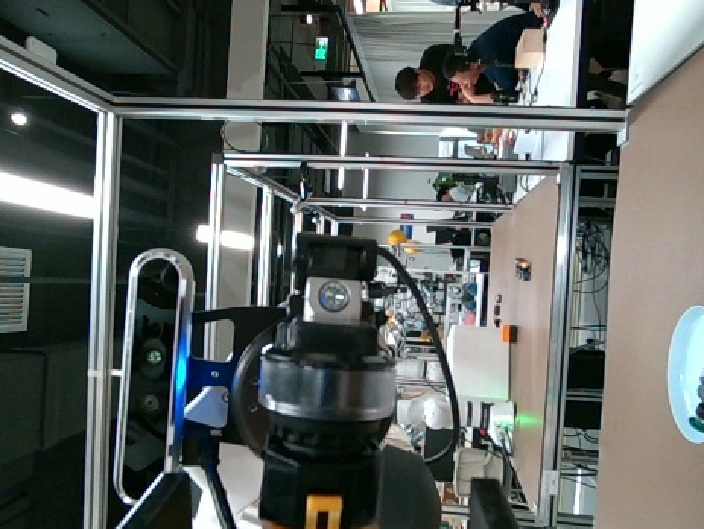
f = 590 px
(1) Depth order question: does pixel (x=174, y=464) come after pixel (x=612, y=414) going away from the camera?
Solution: No.
(2) Tell me the distance from the camera to pixel (x=675, y=230). Give it in cm. No need to be exact. Write numbers in words.
Solution: Ninety-three centimetres.
(3) closer one? pixel (x=522, y=386) / pixel (x=578, y=79)
Solution: Pixel (x=578, y=79).
(4) Estimate the camera's range to pixel (x=546, y=81). Give it in cm. No need to be exact. Write numbers in words.
Solution: Two hundred thirty-six centimetres.
(5) Please report the distance between the lens and pixel (x=180, y=107). Give it in cm. No need to be exact. Write numbers in words.
Solution: One hundred thirty-three centimetres.
